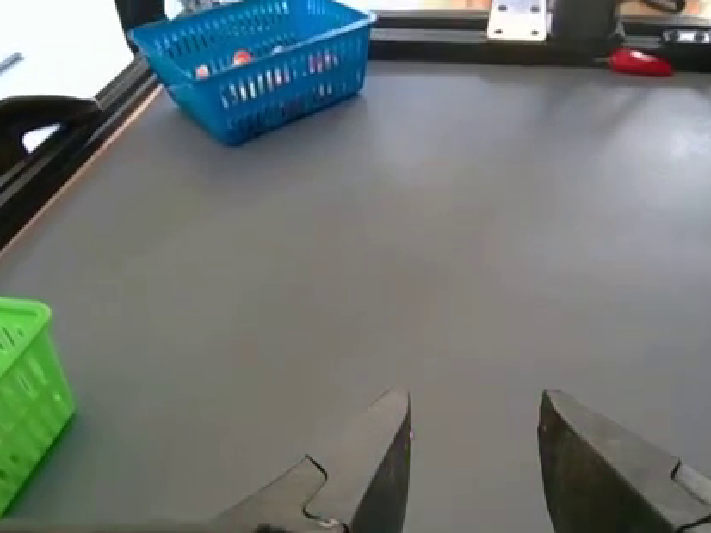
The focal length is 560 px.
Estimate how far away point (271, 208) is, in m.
0.354
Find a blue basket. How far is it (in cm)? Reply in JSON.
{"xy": [276, 71], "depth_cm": 38.9}
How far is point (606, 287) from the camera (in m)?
0.299
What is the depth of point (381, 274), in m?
0.310
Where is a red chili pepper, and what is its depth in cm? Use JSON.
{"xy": [627, 61], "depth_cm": 45.7}
